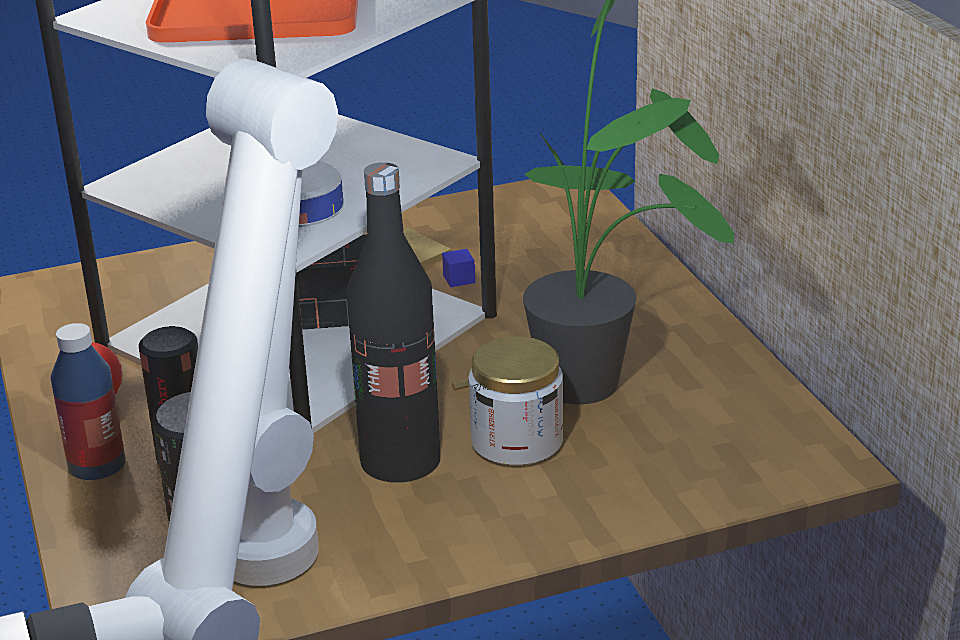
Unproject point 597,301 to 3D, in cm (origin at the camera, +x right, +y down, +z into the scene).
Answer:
(11.4, -1.8, 160.3)

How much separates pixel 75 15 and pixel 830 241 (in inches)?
30.78

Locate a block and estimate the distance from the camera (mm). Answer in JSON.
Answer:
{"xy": [458, 267], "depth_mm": 1831}

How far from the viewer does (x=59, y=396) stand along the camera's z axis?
4.929ft

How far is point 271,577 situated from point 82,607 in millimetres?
244

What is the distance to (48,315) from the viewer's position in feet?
5.948

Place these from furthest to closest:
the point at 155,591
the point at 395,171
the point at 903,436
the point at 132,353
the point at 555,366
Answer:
the point at 132,353, the point at 903,436, the point at 555,366, the point at 395,171, the point at 155,591

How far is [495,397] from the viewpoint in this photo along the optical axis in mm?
1503

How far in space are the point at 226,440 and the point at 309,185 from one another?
1.387 feet

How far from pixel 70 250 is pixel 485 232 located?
1.924 meters

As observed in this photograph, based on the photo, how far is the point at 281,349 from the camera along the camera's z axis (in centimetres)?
132.7

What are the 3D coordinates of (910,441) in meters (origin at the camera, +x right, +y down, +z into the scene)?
(0.421, 0.119, 1.610)

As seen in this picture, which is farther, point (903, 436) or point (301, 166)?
point (903, 436)

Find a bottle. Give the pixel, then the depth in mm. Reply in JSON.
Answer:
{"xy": [86, 406], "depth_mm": 1502}

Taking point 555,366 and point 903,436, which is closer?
point 555,366

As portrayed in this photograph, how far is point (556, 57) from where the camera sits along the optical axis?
430.0cm

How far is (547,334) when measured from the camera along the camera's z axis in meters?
1.585

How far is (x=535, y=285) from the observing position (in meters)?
1.634

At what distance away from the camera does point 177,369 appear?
148.8 cm
